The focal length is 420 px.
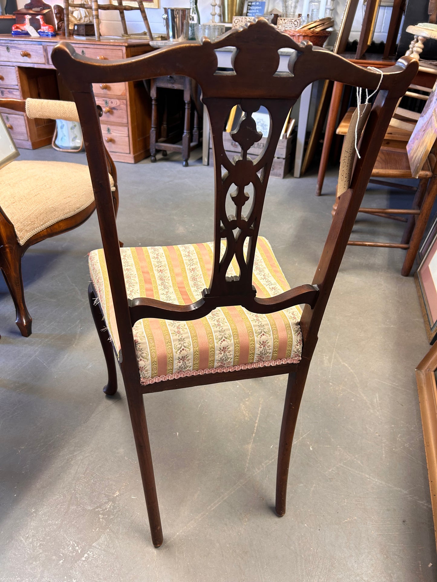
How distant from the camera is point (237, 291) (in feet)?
2.46

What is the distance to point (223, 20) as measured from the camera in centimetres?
316

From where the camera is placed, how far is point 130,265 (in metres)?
1.02

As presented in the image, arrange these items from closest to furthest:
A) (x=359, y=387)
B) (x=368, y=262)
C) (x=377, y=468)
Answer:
(x=377, y=468)
(x=359, y=387)
(x=368, y=262)

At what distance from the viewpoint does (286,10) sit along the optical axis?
3.03 metres

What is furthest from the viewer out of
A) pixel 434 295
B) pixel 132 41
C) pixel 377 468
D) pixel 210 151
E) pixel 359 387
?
pixel 210 151

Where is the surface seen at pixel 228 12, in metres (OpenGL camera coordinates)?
(0.07, 2.04, -3.09)

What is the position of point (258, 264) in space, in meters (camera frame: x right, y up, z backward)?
(0.10, 0.07, -1.05)

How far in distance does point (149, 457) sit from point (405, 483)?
72cm

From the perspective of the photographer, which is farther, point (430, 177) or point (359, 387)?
point (430, 177)

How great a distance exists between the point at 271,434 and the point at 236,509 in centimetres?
26

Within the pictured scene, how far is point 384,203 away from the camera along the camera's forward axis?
2.77 m

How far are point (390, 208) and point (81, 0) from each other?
2980 mm

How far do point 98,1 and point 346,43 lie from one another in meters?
2.08

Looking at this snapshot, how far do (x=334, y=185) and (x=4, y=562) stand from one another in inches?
111

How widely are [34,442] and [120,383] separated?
0.32m

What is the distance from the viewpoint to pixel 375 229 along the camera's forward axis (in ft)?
8.09

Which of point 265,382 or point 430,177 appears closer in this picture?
point 265,382

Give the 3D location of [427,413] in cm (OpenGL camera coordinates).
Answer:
(64, -37, -128)

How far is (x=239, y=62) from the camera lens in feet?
1.74

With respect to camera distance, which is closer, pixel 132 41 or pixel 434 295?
pixel 434 295

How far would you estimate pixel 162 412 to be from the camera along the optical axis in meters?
1.33

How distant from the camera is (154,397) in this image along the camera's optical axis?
1.38m
